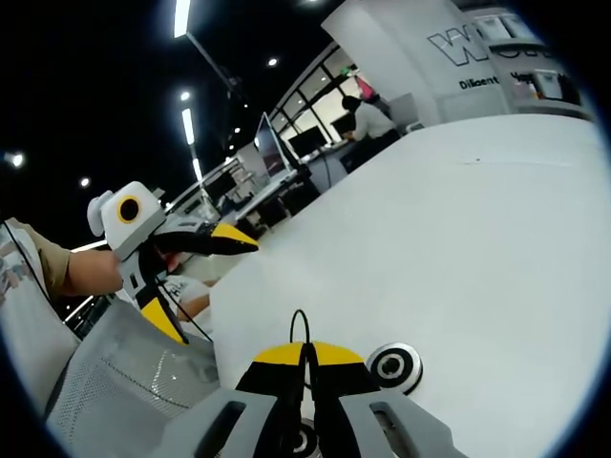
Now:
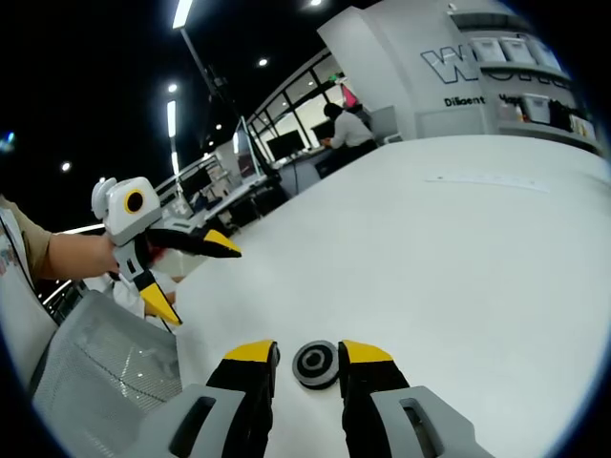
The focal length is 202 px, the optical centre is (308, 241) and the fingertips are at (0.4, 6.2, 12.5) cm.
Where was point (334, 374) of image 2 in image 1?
[415, 380]
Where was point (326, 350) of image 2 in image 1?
[404, 354]
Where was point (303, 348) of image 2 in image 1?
[377, 353]
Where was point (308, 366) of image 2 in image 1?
[385, 375]
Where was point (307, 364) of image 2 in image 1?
[384, 372]
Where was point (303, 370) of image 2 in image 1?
[379, 379]
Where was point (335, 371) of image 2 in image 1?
[417, 376]
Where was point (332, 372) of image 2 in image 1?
[414, 377]
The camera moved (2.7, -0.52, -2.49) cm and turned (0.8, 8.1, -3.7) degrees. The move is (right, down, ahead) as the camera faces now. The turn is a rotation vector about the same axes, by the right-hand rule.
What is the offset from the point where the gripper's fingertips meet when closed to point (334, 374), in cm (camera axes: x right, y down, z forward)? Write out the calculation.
Match in image 1: (415, 380)
Lens distortion: too large to triangulate
Depth by eye ≈ 13.1 cm
Right of the camera ≈ 2.0 cm
Down from the camera ≈ 10.3 cm
Offset = (right, down, depth) − fingertips = (2.0, 10.3, 13.1) − (0.4, 6.2, 12.5) = (1.6, 4.1, 0.6) cm
Between the fingers? no
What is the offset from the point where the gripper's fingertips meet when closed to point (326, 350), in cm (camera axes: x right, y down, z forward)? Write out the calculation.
Match in image 1: (404, 354)
Lens distortion: too large to triangulate
Depth by eye ≈ 14.8 cm
Right of the camera ≈ 1.5 cm
Down from the camera ≈ 8.9 cm
Offset = (right, down, depth) − fingertips = (1.5, 8.9, 14.8) − (0.4, 6.2, 12.5) = (1.1, 2.7, 2.3) cm
Between the fingers? no
